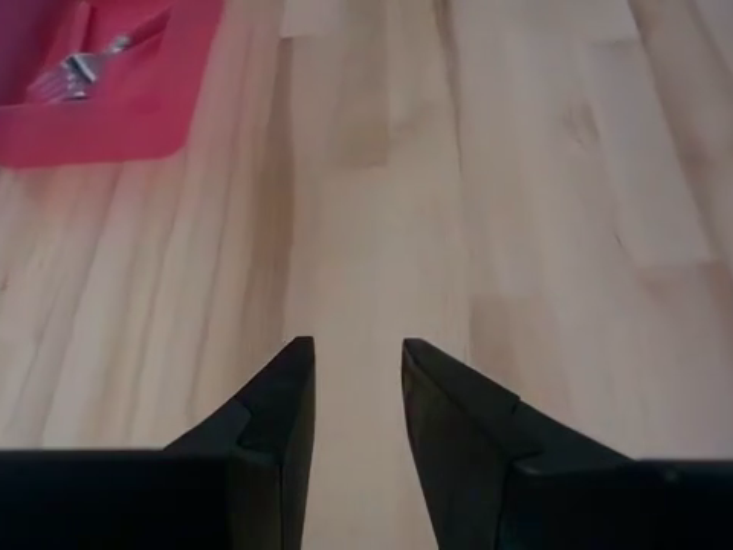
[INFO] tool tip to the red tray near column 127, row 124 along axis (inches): 10.7
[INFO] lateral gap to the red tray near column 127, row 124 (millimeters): 153 left
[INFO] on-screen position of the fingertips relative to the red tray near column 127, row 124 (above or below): below
